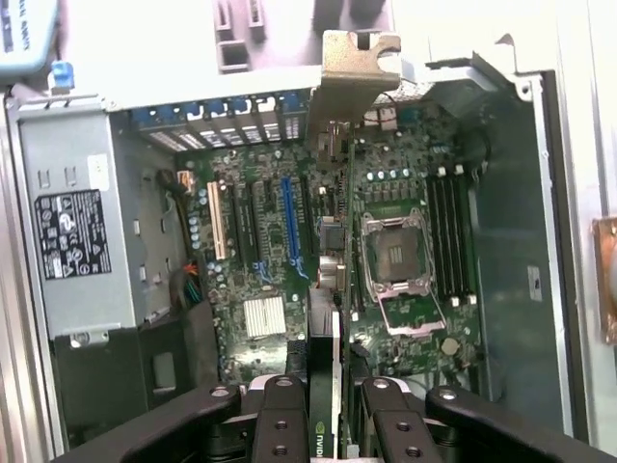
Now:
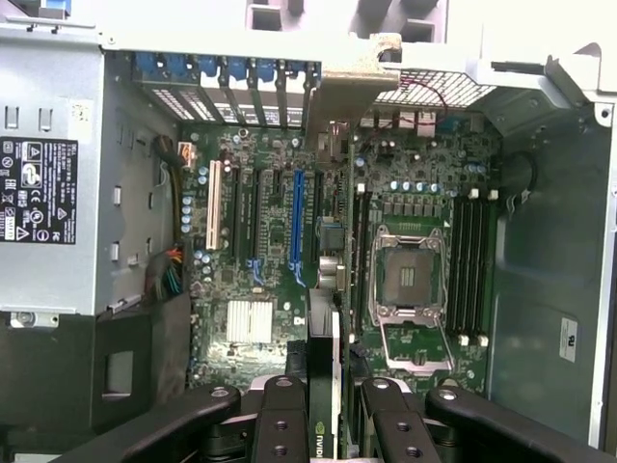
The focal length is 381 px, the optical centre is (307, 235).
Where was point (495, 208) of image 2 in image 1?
[464, 181]
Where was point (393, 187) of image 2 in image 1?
[370, 178]
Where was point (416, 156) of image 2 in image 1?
[386, 148]
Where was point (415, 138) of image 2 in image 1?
[382, 132]
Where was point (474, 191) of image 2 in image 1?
[441, 169]
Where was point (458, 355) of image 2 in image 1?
[453, 316]
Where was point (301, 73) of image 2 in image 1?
[270, 99]
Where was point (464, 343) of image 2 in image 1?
[455, 304]
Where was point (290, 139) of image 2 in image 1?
[273, 152]
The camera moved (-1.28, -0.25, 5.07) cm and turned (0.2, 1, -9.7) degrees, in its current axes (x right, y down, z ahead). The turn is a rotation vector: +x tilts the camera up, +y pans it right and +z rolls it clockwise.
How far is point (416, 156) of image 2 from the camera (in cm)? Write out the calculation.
In image 1: (386, 148)
Lens distortion: small
Corrected for the turn = (386, 148) rotated by (-0.2, -1, 9.7) degrees = (392, 164)
Disparity in x = 392 - 416 = -24 px
Pixels from centre = 392 - 307 = 85 px
Depth = (focal length * move right - pixels from centre * move ahead) / disparity = (381 * (-1.28) - 85 * 5.07) / (-24) = (-487.68 - 430.95) / (-24) = -918.63 / (-24) = 38.3 cm
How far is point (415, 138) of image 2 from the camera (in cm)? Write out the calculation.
In image 1: (382, 132)
Lens distortion: small
Corrected for the turn = (382, 132) rotated by (-0.2, -1, 9.7) degrees = (391, 147)
Disparity in x = 391 - 415 = -24 px
Pixels from centre = 391 - 307 = 84 px
Depth = (focal length * move right - pixels from centre * move ahead) / disparity = (381 * (-1.28) - 84 * 5.07) / (-24) = (-487.68 - 425.88) / (-24) = -913.56 / (-24) = 38.1 cm
